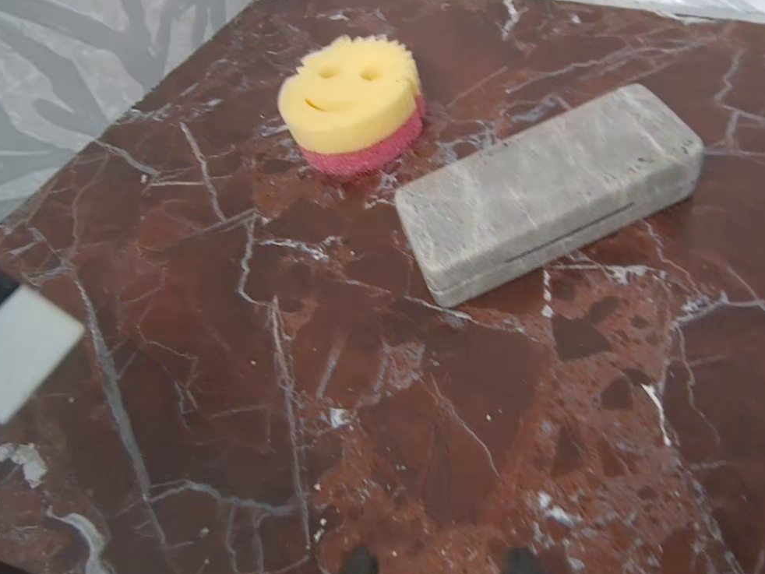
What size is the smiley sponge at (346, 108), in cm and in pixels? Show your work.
Actual size ~ 9.4 cm
Edges: (293, 137), (416, 71)
Size in the image = sqrt((416 - 293)**2 + (137 - 71)**2) = 140 px
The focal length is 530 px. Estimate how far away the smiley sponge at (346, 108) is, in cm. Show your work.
Depth = focal length * actual size / size in the image = 530 * 9.4 / 140 = 35.6 cm
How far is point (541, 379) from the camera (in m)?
0.259
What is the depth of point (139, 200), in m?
0.412
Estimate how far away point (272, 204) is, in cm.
37.6
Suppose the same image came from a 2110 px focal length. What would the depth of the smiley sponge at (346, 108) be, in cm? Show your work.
Depth = focal length * actual size / size in the image = 2110 * 9.4 / 140 = 141.7 cm
